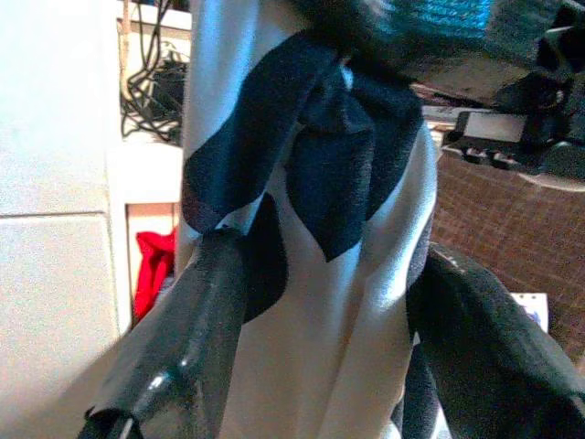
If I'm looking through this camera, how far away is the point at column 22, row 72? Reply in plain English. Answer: The point at column 22, row 72 lies at roughly 0.207 m from the camera.
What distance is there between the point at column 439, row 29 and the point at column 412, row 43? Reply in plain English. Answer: The distance of the point at column 439, row 29 from the point at column 412, row 43 is about 0.005 m.
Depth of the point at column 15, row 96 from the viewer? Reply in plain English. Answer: The point at column 15, row 96 sits 0.210 m from the camera.
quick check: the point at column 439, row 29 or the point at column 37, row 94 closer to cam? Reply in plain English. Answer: In the depth comparison of the point at column 439, row 29 and the point at column 37, row 94, the closer one is the point at column 439, row 29.
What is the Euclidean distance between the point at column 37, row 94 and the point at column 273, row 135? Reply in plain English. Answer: The real-world distance between the point at column 37, row 94 and the point at column 273, row 135 is approximately 0.204 m.
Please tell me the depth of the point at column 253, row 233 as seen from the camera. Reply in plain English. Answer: In camera coordinates, the point at column 253, row 233 has a depth of 0.095 m.
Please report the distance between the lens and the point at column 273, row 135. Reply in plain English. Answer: The depth of the point at column 273, row 135 is 0.082 m.
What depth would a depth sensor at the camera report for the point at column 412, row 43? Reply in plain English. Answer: The point at column 412, row 43 has a depth from the camera of 0.068 m.
